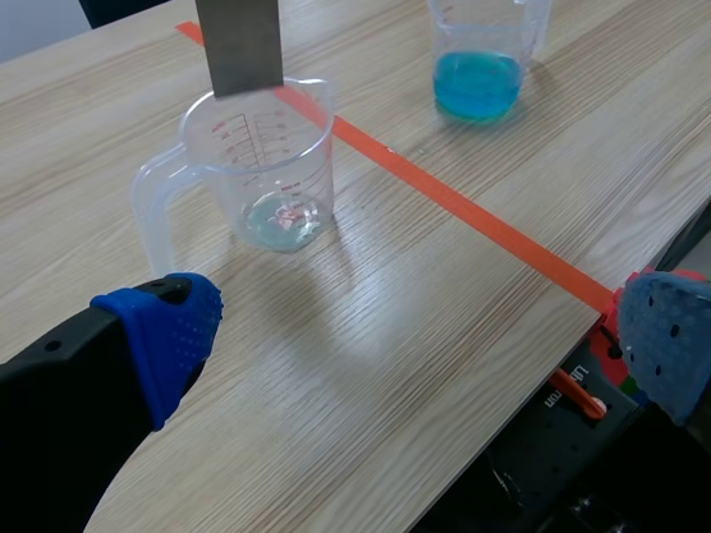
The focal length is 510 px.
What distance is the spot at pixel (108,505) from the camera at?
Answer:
260 millimetres
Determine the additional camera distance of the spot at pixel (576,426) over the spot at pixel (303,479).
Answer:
212 millimetres
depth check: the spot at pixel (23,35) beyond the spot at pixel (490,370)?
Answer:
yes
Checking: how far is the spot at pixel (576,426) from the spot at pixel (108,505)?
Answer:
403 millimetres
